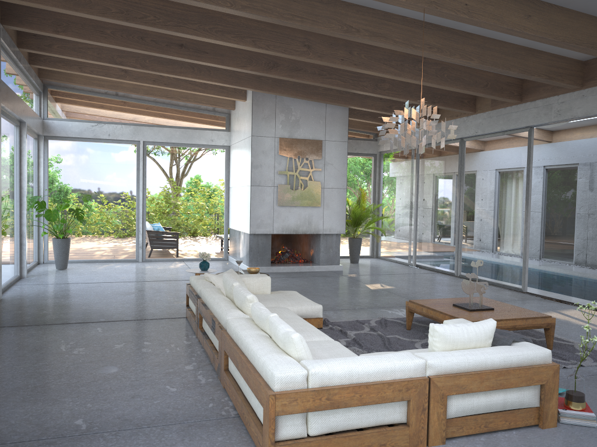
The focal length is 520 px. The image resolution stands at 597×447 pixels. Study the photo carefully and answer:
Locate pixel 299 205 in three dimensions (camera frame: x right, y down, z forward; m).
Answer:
(0.02, -0.36, 10.38)

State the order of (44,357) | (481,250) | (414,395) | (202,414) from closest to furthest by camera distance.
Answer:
(414,395) → (202,414) → (44,357) → (481,250)

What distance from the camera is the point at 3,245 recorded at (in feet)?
25.6

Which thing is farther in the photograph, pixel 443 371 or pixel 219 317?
pixel 219 317

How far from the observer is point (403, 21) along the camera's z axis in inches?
251

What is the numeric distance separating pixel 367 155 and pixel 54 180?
24.0ft

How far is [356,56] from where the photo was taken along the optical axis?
746cm

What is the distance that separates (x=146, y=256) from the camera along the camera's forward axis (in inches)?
456

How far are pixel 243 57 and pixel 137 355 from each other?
5.14 m

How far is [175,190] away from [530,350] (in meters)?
9.53

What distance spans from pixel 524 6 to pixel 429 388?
4419mm

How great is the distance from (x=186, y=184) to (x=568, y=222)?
9402 millimetres

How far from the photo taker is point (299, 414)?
111 inches

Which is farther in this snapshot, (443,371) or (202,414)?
(202,414)

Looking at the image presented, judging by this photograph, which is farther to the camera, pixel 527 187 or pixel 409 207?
pixel 409 207

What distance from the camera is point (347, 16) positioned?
613 centimetres

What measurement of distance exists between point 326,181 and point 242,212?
1857 millimetres

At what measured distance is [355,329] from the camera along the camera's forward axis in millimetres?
5829

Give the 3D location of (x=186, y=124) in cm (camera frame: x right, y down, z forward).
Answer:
(-254, -224, 1172)

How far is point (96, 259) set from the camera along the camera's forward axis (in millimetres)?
11249

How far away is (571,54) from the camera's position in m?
7.11

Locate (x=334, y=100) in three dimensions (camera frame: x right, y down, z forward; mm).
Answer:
(698, -2351, 9904)

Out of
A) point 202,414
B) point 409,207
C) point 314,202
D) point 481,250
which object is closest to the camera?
point 202,414
